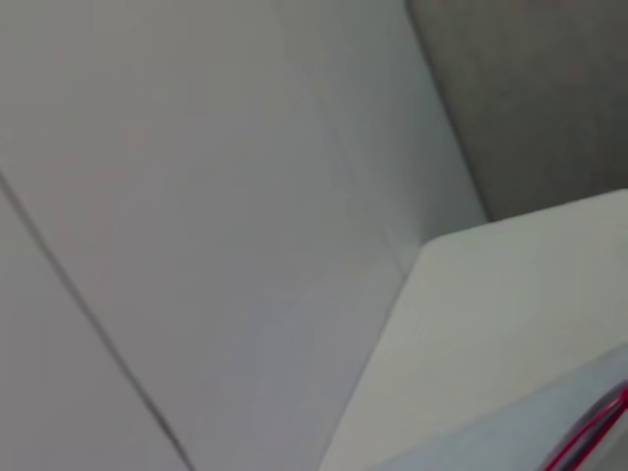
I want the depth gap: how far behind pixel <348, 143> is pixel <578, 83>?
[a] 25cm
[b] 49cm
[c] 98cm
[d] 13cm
a
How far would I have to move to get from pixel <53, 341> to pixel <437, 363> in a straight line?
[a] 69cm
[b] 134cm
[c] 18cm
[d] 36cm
d
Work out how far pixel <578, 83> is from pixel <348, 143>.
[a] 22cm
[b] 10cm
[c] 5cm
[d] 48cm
d
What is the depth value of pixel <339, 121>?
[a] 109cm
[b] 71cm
b
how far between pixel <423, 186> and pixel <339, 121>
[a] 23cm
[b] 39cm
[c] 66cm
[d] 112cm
a
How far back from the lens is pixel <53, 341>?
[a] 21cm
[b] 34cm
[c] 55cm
b
